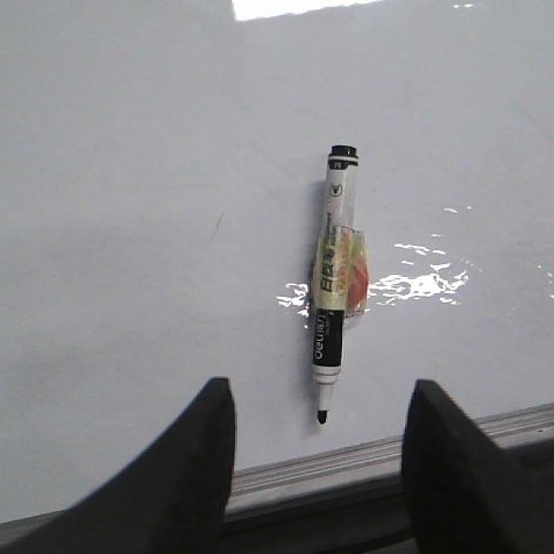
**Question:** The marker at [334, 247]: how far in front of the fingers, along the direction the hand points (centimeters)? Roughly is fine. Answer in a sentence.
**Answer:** Depth-wise, along the approach, the marker at [334, 247] lies in front of the fingers by 16 centimeters.

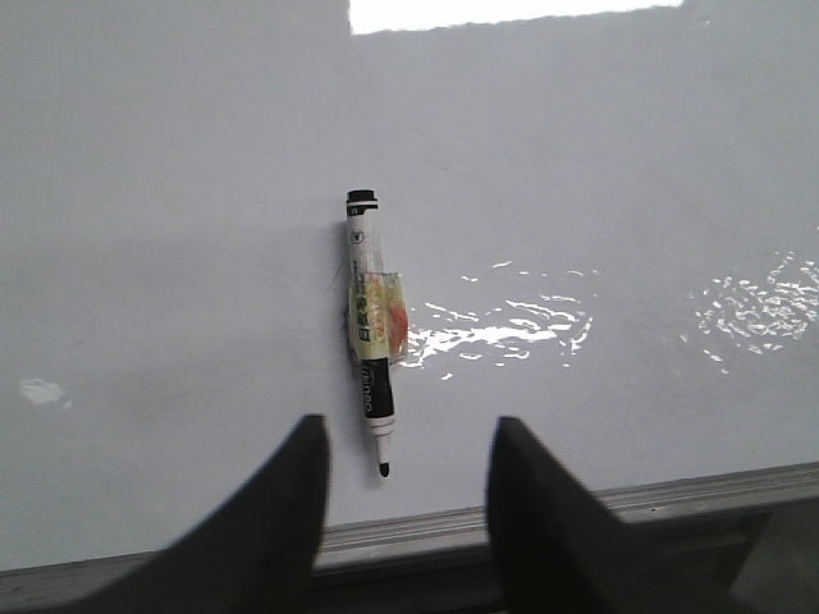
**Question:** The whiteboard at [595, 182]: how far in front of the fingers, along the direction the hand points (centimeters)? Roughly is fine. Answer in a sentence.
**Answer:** Depth-wise, along the approach, the whiteboard at [595, 182] lies in front of the fingers by 23 centimeters.

